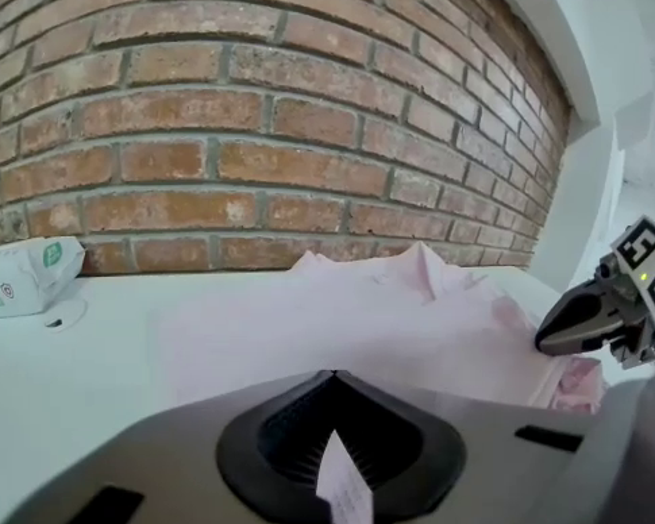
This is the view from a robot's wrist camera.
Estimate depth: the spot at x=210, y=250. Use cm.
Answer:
24.6 cm
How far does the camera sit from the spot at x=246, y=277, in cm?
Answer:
24.0 cm
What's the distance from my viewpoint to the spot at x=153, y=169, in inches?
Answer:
7.2 in
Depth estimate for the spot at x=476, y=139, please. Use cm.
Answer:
30.9 cm
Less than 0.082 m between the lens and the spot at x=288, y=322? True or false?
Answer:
false
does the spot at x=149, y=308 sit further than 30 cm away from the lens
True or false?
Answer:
false
